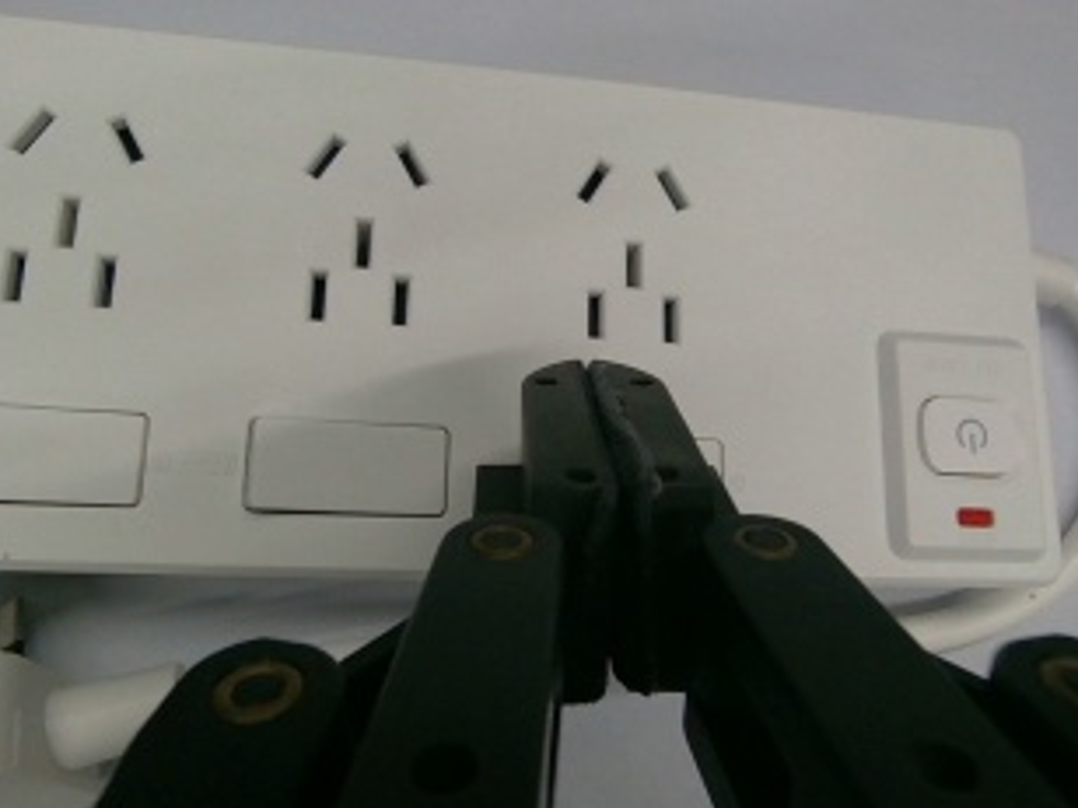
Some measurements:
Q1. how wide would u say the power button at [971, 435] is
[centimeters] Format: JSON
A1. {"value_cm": 1.3}

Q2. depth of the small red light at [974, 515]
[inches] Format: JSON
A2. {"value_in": 4.9}

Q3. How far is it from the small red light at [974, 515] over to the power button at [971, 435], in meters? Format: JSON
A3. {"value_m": 0.013}

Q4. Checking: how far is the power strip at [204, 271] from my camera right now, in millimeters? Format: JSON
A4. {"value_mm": 115}

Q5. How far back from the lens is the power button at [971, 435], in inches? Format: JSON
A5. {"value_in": 5.0}

